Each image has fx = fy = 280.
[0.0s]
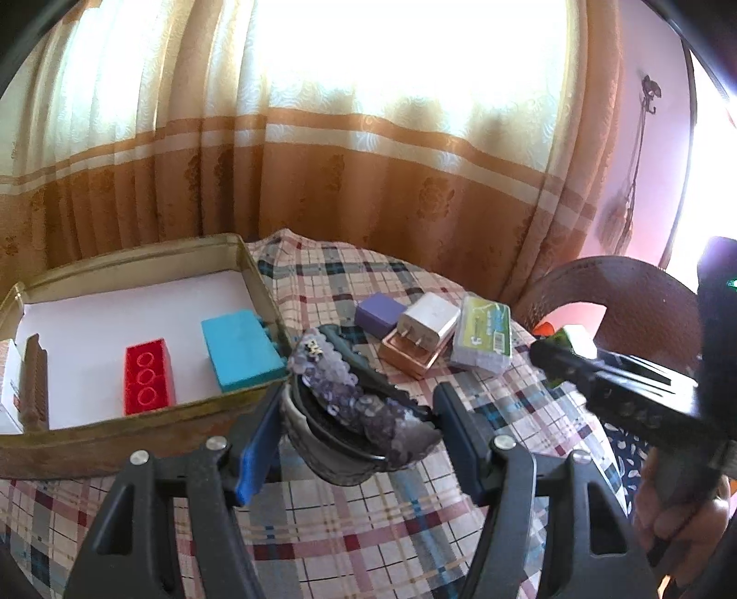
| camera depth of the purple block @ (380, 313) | 9.7 inches |
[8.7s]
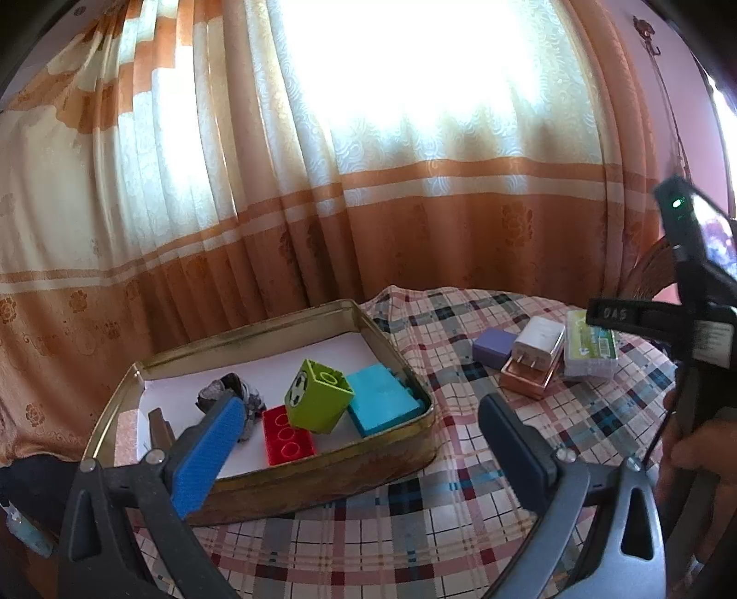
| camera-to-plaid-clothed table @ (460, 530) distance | 4.7 inches |
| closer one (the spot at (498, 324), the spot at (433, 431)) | the spot at (433, 431) |
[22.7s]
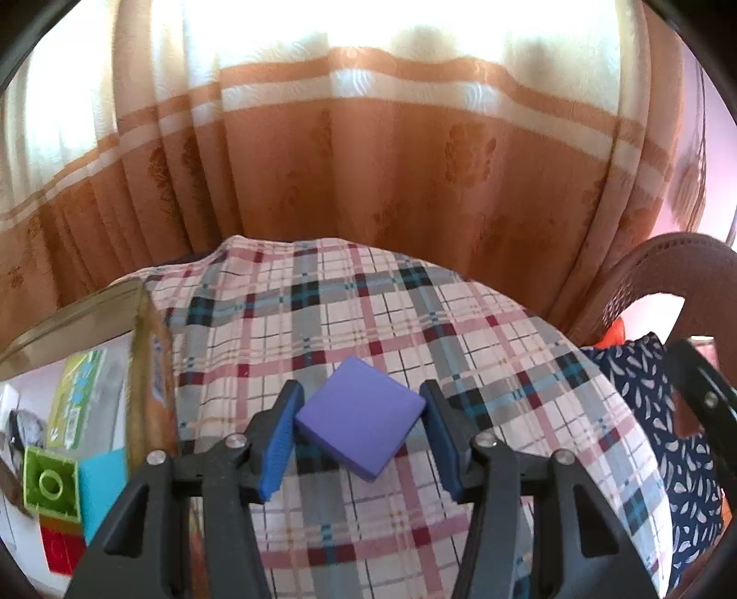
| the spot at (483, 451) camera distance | 2.7 inches |
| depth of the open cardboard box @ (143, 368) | 4.3 inches |
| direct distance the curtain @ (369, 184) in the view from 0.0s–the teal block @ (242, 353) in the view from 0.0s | 15.4 inches |
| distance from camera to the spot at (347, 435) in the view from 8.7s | 7.7 inches |
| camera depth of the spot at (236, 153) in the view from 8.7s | 20.0 inches |
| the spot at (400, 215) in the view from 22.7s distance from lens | 14.9 inches |
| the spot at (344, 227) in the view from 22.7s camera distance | 14.3 inches |
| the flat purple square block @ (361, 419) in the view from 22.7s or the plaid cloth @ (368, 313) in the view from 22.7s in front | the flat purple square block |
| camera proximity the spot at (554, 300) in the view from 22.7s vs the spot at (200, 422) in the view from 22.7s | the spot at (200, 422) in the view from 22.7s |
